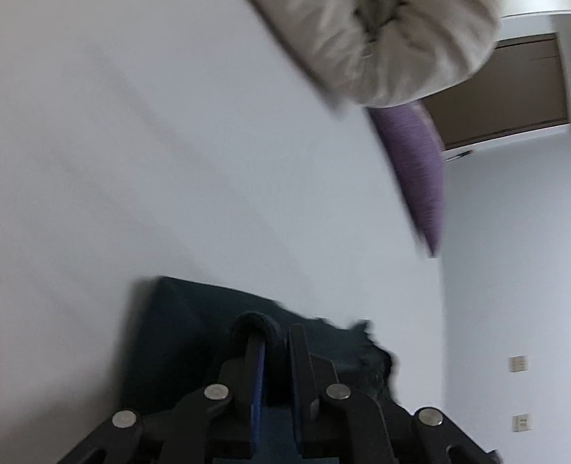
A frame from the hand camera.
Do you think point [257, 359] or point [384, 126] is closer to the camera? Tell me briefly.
Point [257, 359] is the nearer one.
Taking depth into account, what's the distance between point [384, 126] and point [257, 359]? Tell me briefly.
It's about 64.7 centimetres.
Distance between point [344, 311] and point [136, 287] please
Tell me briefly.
Roughly 21.8 centimetres.
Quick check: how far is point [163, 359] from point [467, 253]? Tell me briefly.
~215.4 centimetres
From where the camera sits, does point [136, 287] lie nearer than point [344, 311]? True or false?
true
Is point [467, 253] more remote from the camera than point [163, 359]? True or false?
true
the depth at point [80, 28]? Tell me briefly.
It's 10.8 centimetres away.
